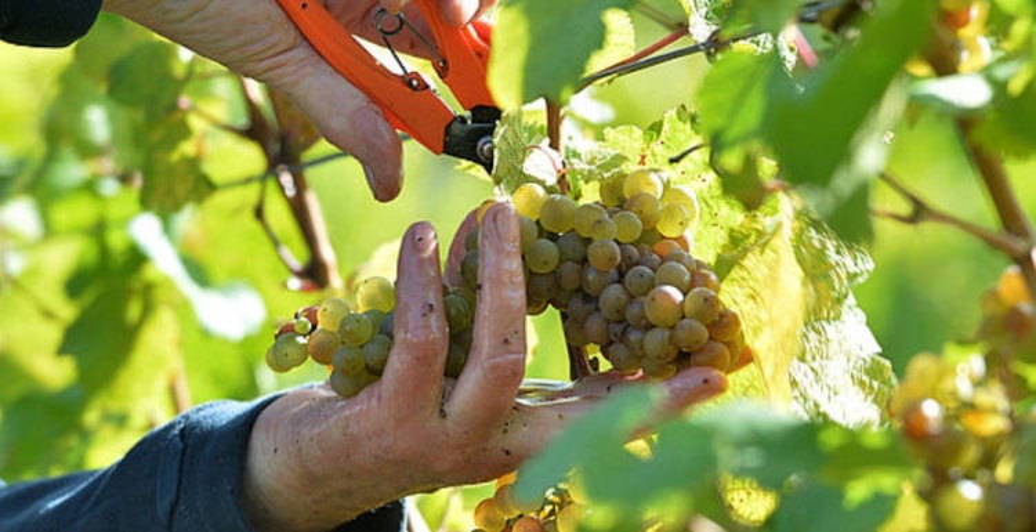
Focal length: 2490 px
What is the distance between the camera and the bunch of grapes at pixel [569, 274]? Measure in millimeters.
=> approximately 876 mm
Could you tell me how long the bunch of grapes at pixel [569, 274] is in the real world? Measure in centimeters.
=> approximately 15.5 cm
